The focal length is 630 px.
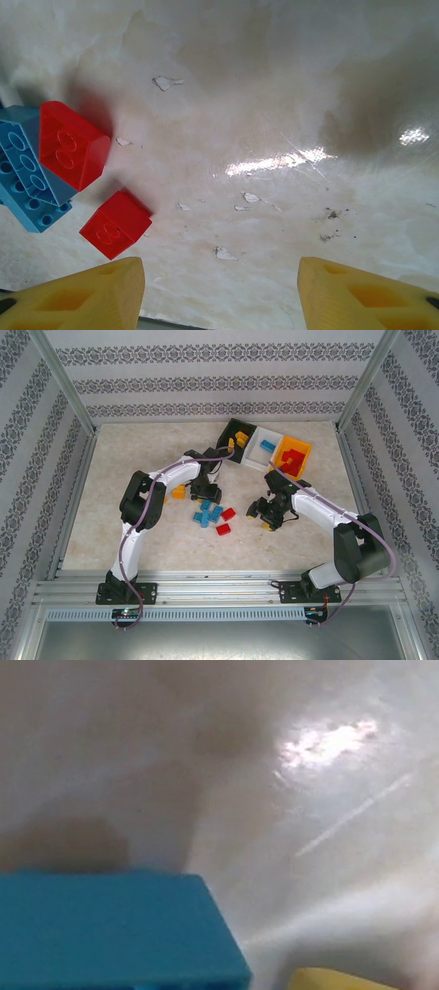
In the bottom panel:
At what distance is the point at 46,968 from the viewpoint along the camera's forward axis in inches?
2.67

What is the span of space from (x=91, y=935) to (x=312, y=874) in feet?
0.14

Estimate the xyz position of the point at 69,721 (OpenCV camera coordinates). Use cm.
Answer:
(-1.9, -1.3, 7.6)

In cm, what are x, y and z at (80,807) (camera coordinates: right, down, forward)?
(-1.9, -0.2, 8.3)

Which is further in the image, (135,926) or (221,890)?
(221,890)

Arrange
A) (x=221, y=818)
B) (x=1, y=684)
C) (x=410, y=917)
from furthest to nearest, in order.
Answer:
(x=410, y=917) → (x=221, y=818) → (x=1, y=684)

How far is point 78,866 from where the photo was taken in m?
0.09

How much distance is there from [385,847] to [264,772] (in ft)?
0.09

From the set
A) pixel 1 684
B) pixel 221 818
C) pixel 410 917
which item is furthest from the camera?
pixel 410 917

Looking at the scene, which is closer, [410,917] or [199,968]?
[199,968]

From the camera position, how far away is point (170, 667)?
0.251ft

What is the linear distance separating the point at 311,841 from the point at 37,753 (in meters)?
0.04

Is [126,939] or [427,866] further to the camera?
[427,866]

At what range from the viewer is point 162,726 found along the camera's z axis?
0.08m

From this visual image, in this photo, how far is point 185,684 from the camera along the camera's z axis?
0.08 m

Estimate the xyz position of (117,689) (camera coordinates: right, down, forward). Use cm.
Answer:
(-1.3, -1.7, 7.6)

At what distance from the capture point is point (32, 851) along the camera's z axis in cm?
8.4

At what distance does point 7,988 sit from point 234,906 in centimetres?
4.4

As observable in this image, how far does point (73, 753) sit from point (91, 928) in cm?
2.2

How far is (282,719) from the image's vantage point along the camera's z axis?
0.283 ft

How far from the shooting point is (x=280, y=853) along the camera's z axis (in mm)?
99

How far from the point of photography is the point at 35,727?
0.07m
